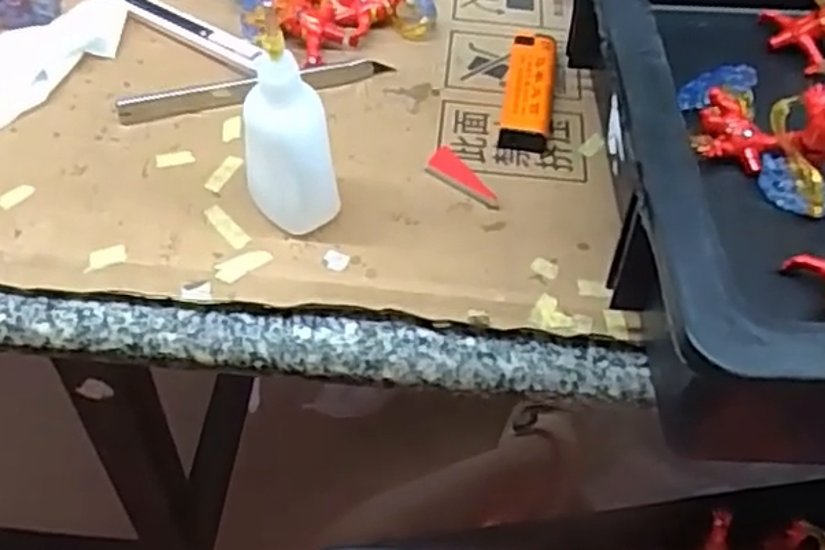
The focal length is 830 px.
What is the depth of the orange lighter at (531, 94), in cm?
41.3
